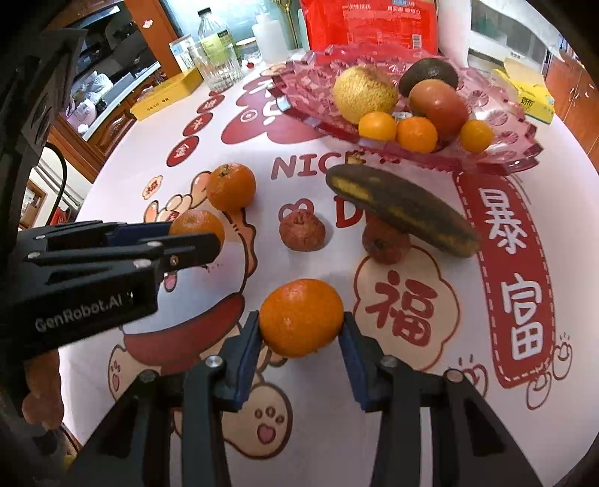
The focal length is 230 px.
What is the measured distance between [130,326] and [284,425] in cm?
17.3

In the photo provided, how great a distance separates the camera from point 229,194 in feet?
0.569

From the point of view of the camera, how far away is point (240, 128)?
0.257 metres

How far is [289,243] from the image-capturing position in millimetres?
157

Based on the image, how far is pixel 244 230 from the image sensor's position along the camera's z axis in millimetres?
189

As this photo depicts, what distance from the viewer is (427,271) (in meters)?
0.147

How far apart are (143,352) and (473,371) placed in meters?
0.272

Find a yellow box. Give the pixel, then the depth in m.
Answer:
[164, 95], 0.361 m

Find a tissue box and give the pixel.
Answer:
[529, 93]

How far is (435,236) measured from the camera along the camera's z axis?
0.116 m

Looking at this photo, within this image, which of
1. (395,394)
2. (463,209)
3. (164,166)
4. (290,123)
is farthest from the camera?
(164,166)

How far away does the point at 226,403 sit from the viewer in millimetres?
65

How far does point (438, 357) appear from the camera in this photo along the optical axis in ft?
0.402

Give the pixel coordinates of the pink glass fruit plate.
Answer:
(498,149)

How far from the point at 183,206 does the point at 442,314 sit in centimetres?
25.7

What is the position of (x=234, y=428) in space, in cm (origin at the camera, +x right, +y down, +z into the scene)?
(-4.8, 12.3, 12.7)

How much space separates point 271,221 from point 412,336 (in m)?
0.139

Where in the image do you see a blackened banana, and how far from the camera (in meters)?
[403,208], 0.117 meters

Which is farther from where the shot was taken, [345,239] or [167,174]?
[167,174]

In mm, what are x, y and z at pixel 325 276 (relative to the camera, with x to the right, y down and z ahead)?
(18, 13, 160)

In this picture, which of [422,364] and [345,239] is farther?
[345,239]
